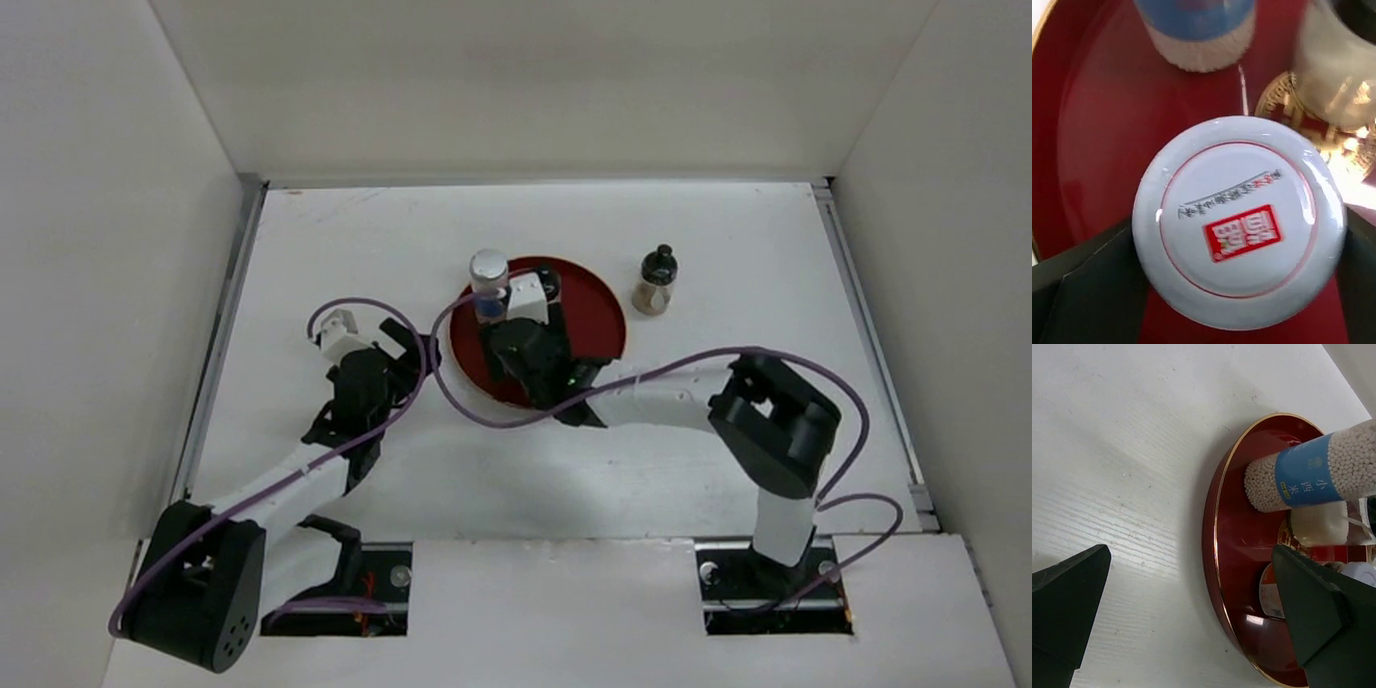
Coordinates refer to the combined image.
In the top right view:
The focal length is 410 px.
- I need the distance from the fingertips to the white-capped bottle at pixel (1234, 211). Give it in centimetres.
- 3.7 centimeters
